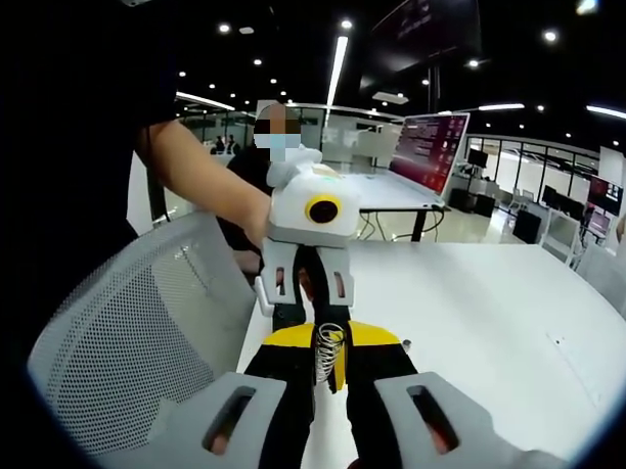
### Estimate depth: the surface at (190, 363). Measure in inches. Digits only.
8

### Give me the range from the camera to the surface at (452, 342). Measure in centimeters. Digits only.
26

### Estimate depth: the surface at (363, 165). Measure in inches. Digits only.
212

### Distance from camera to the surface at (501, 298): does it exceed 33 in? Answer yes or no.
No.

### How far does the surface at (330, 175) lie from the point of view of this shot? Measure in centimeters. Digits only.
17

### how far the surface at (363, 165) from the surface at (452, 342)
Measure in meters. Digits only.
5.61

